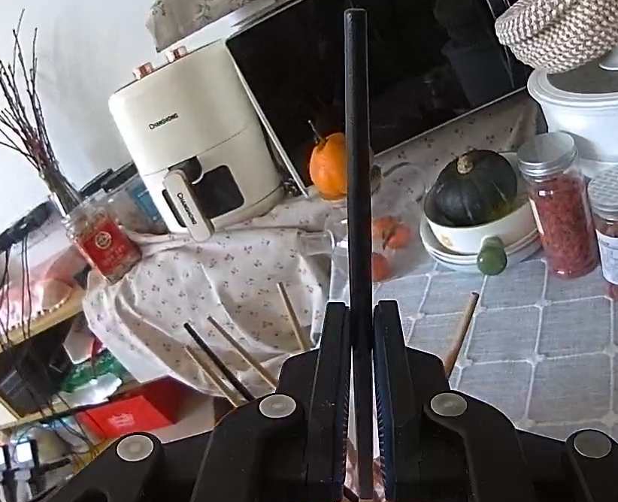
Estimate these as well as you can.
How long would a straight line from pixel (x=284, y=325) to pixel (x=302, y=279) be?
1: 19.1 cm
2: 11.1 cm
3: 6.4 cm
2
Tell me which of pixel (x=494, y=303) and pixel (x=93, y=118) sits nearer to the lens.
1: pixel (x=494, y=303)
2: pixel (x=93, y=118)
1
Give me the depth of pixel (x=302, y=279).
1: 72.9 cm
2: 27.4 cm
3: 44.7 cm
1
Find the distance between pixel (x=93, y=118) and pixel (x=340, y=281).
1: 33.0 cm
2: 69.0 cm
2
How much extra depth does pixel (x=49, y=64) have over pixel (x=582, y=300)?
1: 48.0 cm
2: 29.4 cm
1
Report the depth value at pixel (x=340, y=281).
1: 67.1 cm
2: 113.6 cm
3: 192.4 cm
1
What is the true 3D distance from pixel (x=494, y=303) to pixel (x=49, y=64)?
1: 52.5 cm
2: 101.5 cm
2
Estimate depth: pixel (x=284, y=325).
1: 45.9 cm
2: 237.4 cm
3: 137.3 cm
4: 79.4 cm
4
